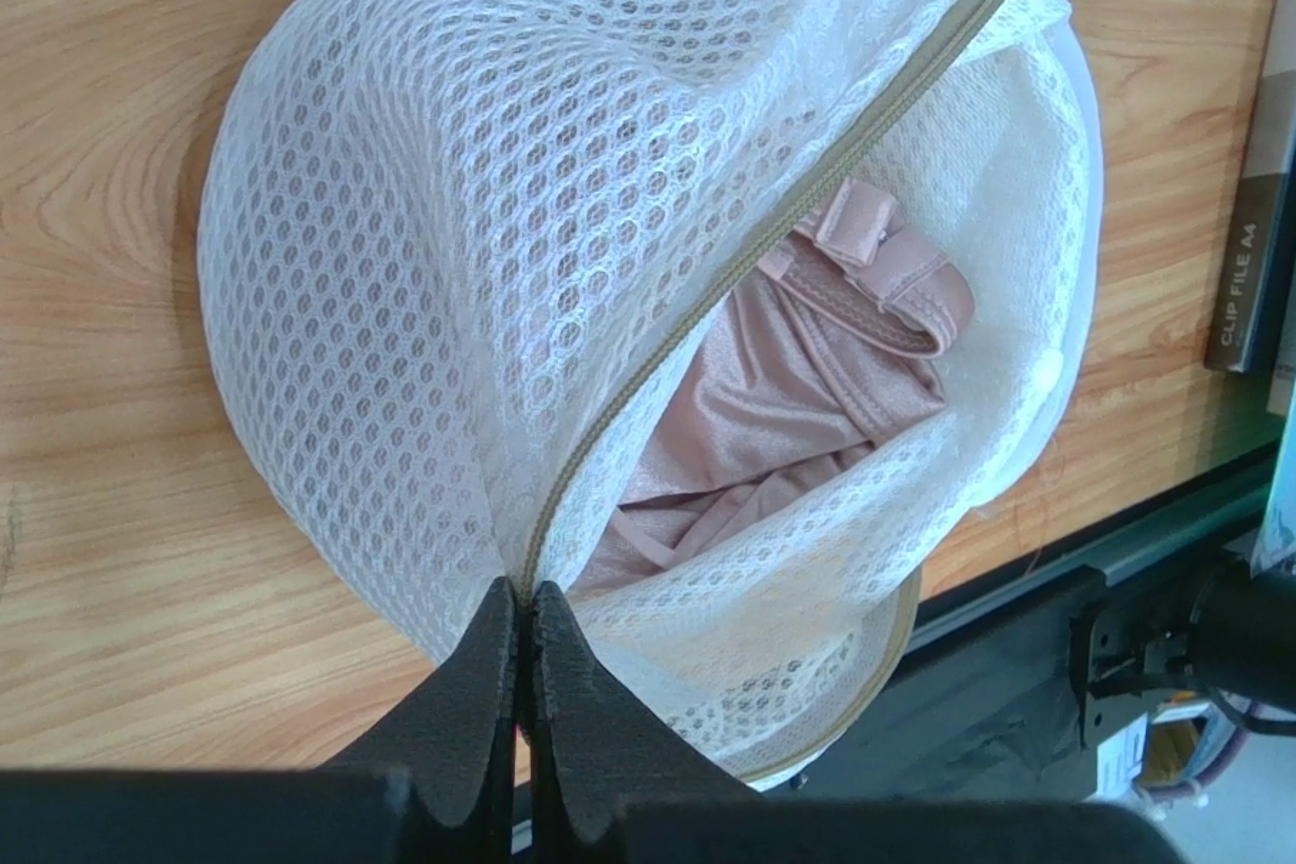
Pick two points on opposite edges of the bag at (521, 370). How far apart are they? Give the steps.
Physical size ≈ 18.3 cm
Opposite edges: (216, 370), (1074, 370)
Size in the image = 1074 - 216 = 858 px
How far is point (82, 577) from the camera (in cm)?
19.4
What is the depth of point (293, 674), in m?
0.222
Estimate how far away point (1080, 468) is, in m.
0.388
